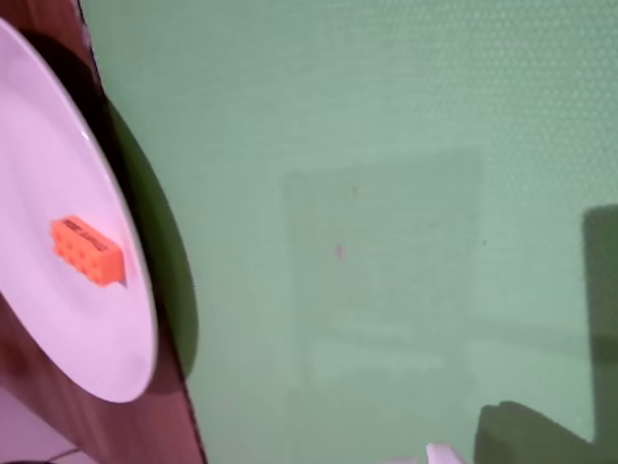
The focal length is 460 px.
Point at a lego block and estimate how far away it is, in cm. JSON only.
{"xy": [87, 249], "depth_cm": 19.9}
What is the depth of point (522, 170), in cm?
9.8
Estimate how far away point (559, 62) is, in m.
0.087
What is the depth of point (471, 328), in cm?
12.0
